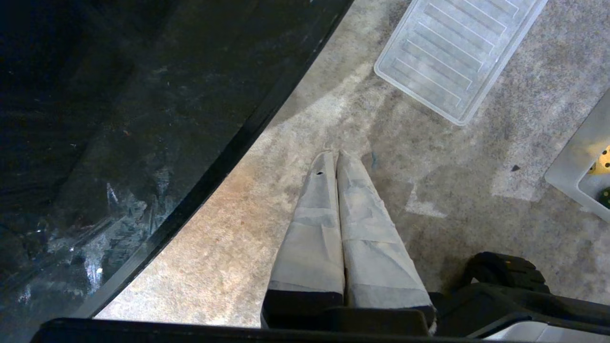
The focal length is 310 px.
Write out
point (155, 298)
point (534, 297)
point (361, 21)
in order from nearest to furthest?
point (534, 297), point (361, 21), point (155, 298)

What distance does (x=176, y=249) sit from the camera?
0.55 metres

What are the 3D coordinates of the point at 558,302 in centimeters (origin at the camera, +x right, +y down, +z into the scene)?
(29.1, 14.5, 35.1)

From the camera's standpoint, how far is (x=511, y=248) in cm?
55.6

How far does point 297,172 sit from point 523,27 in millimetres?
445

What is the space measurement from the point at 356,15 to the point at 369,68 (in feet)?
0.29

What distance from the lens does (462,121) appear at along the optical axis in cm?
51.9

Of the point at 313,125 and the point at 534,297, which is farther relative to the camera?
the point at 313,125

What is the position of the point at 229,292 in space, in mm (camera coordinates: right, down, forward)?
(-137, 212, 562)

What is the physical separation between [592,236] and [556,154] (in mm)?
168

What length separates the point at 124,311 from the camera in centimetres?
56.4

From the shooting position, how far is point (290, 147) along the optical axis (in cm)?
52.9

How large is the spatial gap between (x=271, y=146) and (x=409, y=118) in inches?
9.43

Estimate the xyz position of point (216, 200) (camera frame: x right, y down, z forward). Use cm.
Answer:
(-15.5, 4.2, 53.9)

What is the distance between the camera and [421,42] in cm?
50.9

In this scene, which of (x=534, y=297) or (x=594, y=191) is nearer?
(x=534, y=297)

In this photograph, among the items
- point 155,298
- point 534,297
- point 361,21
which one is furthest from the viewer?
point 155,298

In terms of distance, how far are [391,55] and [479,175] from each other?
25.9 cm

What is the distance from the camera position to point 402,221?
0.55 m

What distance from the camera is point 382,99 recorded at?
0.52 metres

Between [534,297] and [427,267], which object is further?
[427,267]

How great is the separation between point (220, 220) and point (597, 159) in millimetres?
623

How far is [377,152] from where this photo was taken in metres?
0.53
